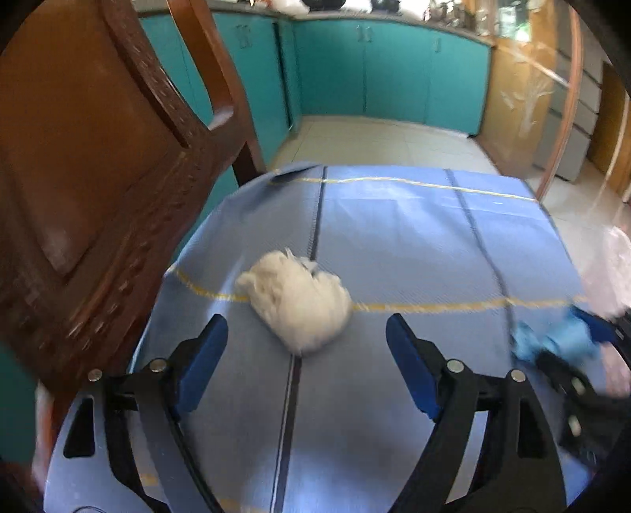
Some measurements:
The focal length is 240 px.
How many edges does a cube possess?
Twelve edges
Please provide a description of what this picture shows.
The picture shows a crumpled white wad on a blue surface with yellow and dark lines, with black and blue gripper jaws in the foreground, a carved wooden chair on the left and teal cabinets in the background.
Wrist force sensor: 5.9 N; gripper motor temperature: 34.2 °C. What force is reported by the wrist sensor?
The wrist sensor reports a force of 5.9 N.
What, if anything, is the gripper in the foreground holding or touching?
The gripper's jaws are open and do not appear to be holding anything.
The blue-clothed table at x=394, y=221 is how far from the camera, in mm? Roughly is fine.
212 mm
